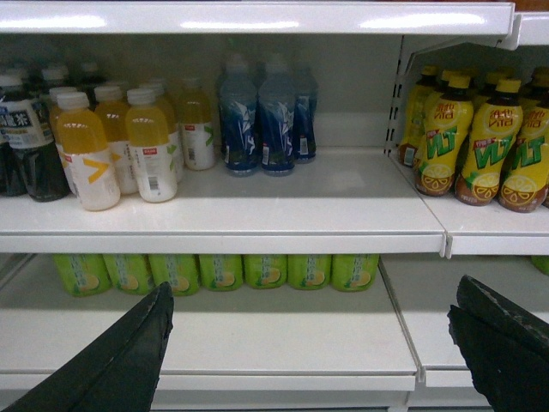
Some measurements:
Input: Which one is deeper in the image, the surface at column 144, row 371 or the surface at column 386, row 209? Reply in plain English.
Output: Ranking the surface at column 386, row 209 and the surface at column 144, row 371 by depth, the farther comes out as the surface at column 386, row 209.
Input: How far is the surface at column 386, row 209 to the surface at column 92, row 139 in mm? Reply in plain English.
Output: The direct distance between the surface at column 386, row 209 and the surface at column 92, row 139 works out to 488 mm.
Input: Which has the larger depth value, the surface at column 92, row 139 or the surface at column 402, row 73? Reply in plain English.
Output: Checking the surface at column 92, row 139 against the surface at column 402, row 73, the farther from the camera turns out to be the surface at column 402, row 73.
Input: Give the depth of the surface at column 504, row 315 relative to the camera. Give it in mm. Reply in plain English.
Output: Measured from the camera, the surface at column 504, row 315 is 82 mm away.
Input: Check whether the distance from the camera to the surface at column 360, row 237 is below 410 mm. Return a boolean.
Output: False
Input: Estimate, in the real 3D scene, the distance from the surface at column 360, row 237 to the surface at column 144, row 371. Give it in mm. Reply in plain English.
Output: Between the surface at column 360, row 237 and the surface at column 144, row 371, the distance is 468 mm.
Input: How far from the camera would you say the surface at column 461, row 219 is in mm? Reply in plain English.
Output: The surface at column 461, row 219 sits 558 mm from the camera.
